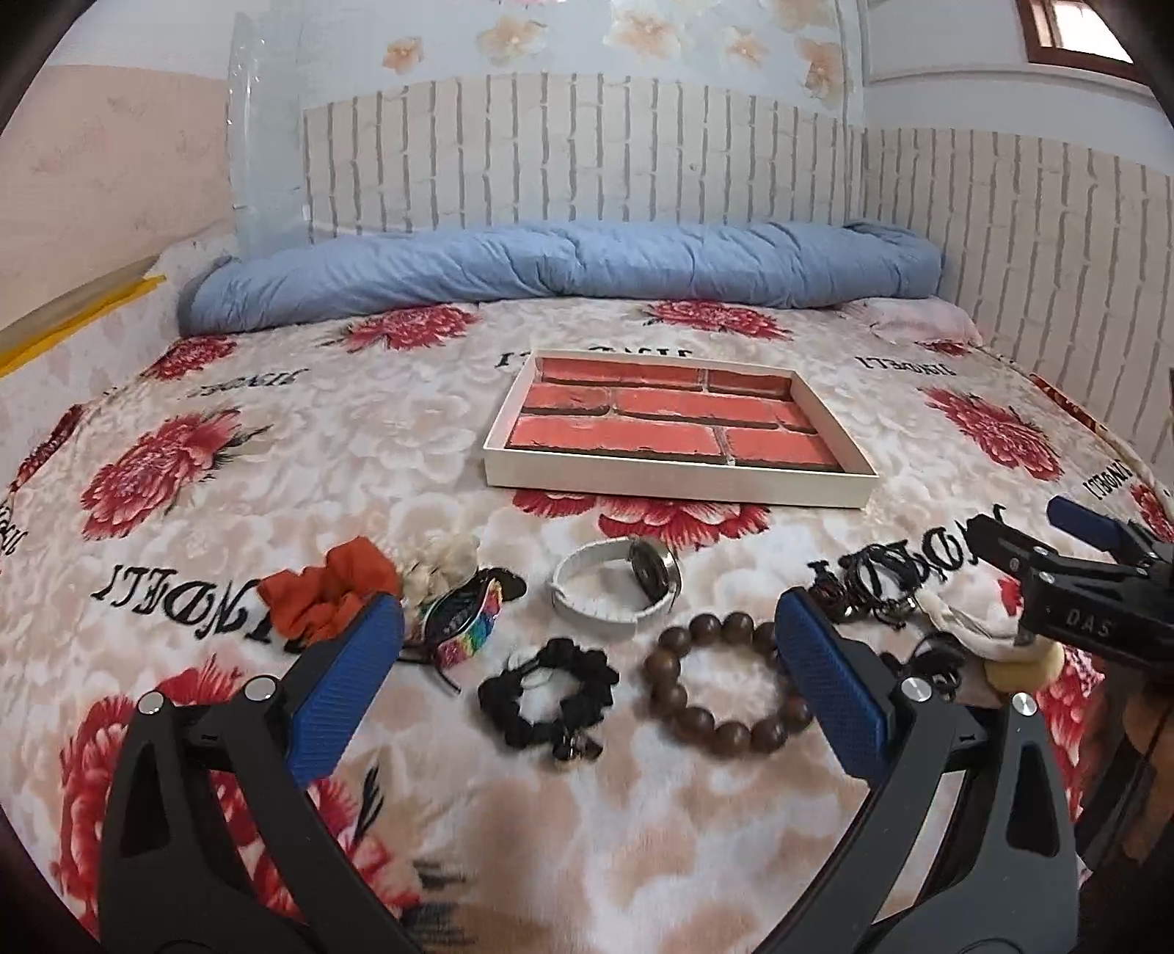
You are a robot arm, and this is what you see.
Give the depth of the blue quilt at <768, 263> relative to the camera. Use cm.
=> 90.7 centimetres
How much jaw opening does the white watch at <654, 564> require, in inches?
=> 2.9 inches
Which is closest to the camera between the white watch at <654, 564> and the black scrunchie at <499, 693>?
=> The black scrunchie
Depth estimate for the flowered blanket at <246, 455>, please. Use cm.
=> 38.4 centimetres
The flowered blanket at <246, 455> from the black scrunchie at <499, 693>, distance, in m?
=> 0.391 metres
